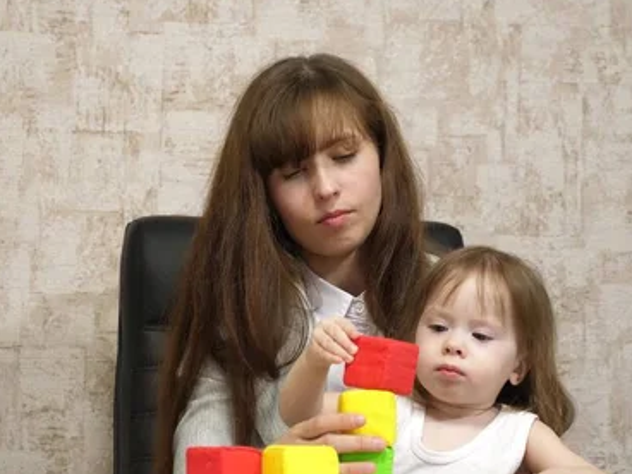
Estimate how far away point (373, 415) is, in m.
2.387
